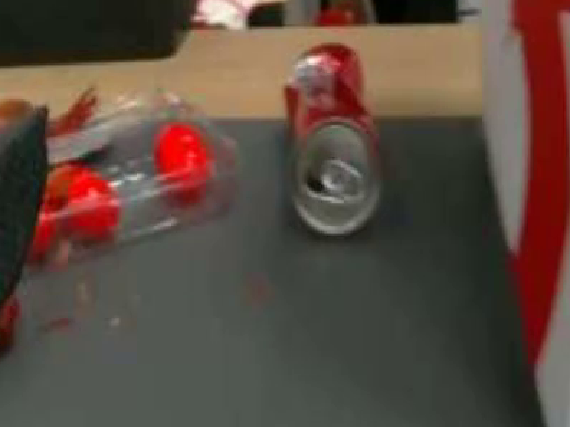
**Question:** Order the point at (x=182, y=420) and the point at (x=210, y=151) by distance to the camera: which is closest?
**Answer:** The point at (x=182, y=420)

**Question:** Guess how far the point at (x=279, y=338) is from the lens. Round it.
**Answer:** 35 cm

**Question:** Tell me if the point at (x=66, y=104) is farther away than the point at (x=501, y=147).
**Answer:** Yes

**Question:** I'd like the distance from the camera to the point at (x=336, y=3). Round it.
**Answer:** 258 cm

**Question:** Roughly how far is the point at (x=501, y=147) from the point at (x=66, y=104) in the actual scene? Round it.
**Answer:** 42 cm

